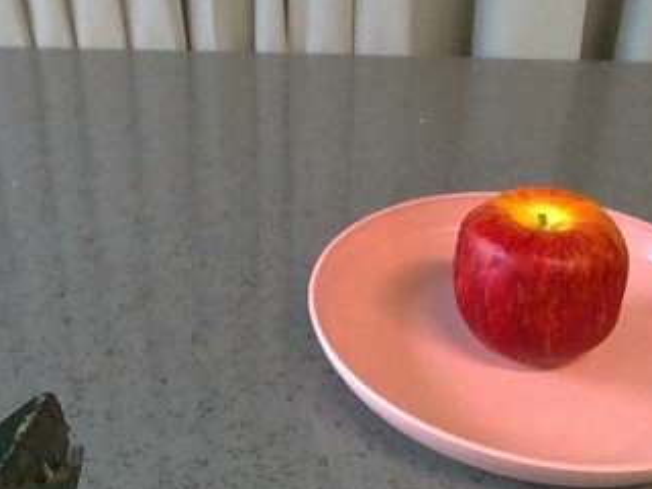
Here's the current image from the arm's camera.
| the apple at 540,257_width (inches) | 2.7 |
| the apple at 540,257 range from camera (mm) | 311 |
